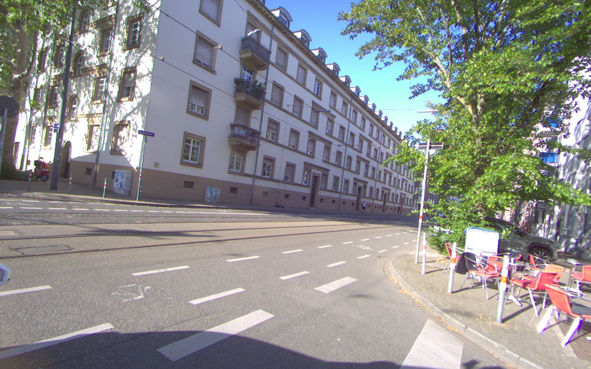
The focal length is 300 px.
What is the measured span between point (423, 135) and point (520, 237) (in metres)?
5.30

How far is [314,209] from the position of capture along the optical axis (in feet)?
112

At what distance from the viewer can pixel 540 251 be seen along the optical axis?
10.7 metres

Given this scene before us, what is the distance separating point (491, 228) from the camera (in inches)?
363

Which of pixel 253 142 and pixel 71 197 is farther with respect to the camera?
pixel 253 142

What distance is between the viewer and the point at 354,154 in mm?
43592

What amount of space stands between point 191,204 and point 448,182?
577 inches

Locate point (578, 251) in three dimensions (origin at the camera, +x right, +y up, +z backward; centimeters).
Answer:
(1530, -307, -1652)

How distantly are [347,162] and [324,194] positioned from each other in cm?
790

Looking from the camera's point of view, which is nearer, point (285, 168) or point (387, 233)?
point (387, 233)

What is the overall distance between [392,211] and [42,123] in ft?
189

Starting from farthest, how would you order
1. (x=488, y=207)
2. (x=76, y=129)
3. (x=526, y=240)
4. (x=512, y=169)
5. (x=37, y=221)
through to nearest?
(x=76, y=129) > (x=526, y=240) > (x=488, y=207) > (x=37, y=221) > (x=512, y=169)

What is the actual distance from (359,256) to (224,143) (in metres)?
15.8

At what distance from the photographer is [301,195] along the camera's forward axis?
1268 inches

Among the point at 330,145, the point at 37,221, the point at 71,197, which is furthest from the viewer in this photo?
the point at 330,145

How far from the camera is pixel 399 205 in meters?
68.7

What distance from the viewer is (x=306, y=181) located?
3358cm

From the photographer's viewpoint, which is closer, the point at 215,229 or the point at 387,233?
the point at 215,229

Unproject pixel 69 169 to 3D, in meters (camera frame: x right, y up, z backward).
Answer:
(-16.34, 1.62, -21.79)

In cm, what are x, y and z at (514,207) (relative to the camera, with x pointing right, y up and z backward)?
(538, -36, -752)

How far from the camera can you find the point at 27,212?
8943 millimetres

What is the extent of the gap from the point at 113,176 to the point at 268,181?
12214 millimetres

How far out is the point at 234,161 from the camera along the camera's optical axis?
78.9 feet
